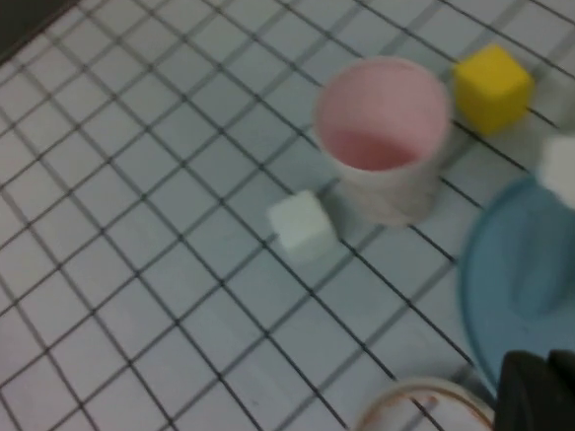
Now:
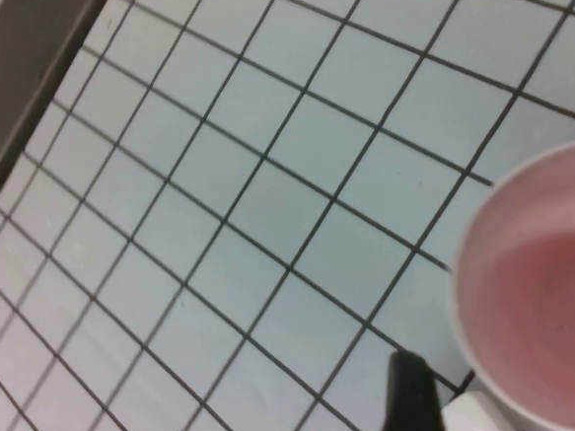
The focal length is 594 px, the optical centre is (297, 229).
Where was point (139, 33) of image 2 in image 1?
out of view
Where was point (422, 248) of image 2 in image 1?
[299, 130]
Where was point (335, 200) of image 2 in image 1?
[257, 99]
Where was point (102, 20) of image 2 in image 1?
out of view
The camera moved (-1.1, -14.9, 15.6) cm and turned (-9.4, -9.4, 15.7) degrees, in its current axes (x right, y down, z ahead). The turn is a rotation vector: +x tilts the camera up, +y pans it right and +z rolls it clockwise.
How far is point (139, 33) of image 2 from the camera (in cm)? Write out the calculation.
Match in image 1: out of view, so can't triangulate
Depth ≈ 32.4 cm
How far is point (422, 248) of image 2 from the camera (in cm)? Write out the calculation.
Match in image 1: (299, 130)
Lens distortion: small
Corrected for the turn = (299, 130) rotated by (9.4, 9.4, -15.7) degrees = (356, 15)
Shift in y = 15 − 248 = -233 px
Pixels from centre = 15 − 229 = -214 px
Depth = (focal length × move down − pixels from centre × move ahead) / shift = (594 × (-14.9) − (-214) × 15.6) / (-233) = (-8850.6 − (-3338.4)) / (-233) = -5512.2 / (-233) = 23.7 cm
